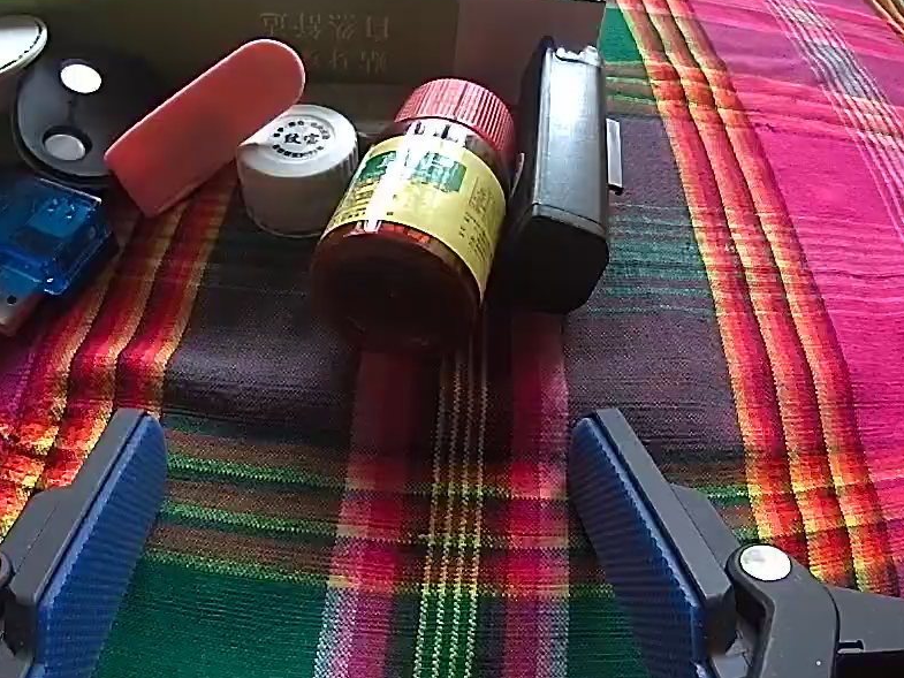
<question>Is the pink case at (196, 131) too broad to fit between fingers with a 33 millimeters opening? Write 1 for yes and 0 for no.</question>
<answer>0</answer>
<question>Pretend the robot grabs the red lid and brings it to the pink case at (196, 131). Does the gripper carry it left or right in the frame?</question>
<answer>Left.</answer>
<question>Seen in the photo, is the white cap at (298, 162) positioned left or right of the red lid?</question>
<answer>Left.</answer>
